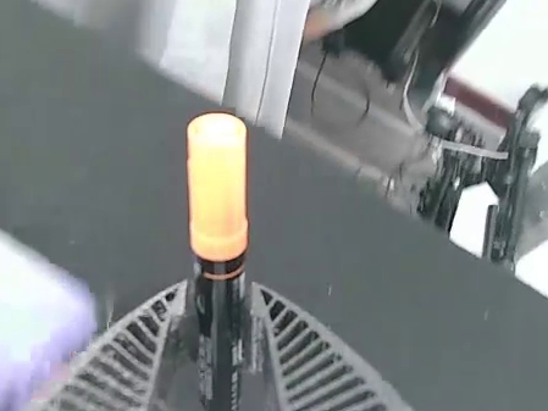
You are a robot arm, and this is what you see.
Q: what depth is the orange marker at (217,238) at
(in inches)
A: 5 inches
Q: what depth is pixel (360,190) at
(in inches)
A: 18 inches
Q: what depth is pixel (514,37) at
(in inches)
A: 64 inches
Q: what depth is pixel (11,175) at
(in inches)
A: 15 inches
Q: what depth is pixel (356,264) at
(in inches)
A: 17 inches
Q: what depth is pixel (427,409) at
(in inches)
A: 15 inches
